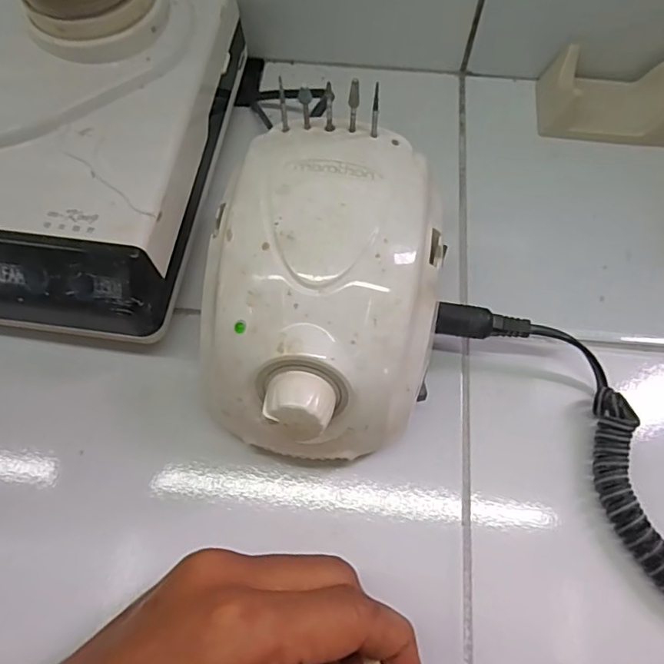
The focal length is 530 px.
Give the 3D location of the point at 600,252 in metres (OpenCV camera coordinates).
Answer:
(0.154, -0.046, 0.305)

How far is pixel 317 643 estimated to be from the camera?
0.17 m

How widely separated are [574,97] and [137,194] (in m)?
0.26

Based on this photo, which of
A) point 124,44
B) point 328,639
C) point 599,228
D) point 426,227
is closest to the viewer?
point 328,639

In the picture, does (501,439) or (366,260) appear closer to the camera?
(366,260)

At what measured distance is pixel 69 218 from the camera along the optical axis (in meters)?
0.23

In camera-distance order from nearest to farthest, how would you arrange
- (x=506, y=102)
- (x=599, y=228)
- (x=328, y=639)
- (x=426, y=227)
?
(x=328, y=639) < (x=426, y=227) < (x=599, y=228) < (x=506, y=102)

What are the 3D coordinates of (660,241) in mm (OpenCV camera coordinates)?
(190, -52, 307)

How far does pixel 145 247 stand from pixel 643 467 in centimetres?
25.6

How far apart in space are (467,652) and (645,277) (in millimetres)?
217

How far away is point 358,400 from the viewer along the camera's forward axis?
0.22m

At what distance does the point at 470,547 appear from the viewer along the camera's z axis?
0.24 metres

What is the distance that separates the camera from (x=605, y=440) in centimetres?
25.1

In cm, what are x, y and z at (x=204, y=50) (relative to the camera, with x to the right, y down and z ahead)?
(-6.6, -14.6, 27.6)

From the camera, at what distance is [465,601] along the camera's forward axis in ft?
0.77

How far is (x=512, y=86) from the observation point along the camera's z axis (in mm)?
354

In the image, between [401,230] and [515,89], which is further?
[515,89]

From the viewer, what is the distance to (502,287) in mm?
298

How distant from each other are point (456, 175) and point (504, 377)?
0.13 metres

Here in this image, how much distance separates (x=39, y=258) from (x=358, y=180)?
142 mm

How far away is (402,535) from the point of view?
0.25 meters

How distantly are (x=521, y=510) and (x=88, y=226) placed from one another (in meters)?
0.23

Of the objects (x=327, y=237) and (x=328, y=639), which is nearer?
(x=328, y=639)
